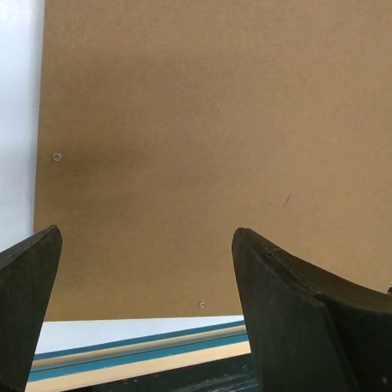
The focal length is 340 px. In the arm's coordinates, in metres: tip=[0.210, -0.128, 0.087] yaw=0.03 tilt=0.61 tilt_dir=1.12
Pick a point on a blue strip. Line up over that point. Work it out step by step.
Blue strip: pixel (144, 350)
Spot straight below the gripper: (117, 187)
Gap right in the picture ≈ 0.015 m
Gap up in the picture ≈ -0.136 m
Picture right, in the arm's axes = (cos(yaw), sin(yaw)) = (cos(0.03), sin(0.03)) = (1.000, 0.030)
Picture up, in the arm's axes = (-sin(yaw), cos(yaw)) = (-0.030, 1.000)
Move = gap right × picture right + gap up × picture up = 0.015 × (1.000, 0.030) + (-0.136) × (-0.030, 1.000) = (0.019, -0.136) m
Goal = tip + move = (0.210, -0.128) + (0.019, -0.136) = (0.229, -0.264) m
Distance to move = √(0.019² + (-0.136)²) = 0.137 m
Lined up to begin with (within 0.02 m)? 0.137 ≥ 0.02, so no
